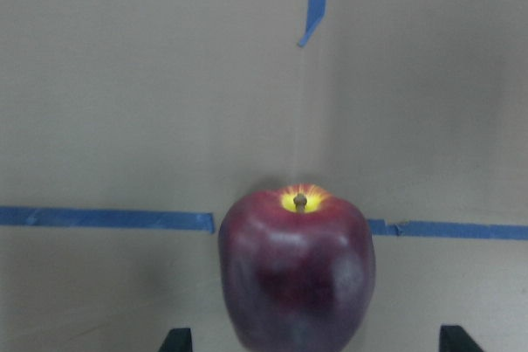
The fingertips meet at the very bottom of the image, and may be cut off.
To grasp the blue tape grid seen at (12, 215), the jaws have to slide left.
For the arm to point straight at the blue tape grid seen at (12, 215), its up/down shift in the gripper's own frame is 0.04 m up.
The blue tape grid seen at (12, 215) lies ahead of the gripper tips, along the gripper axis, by 0.04 m.
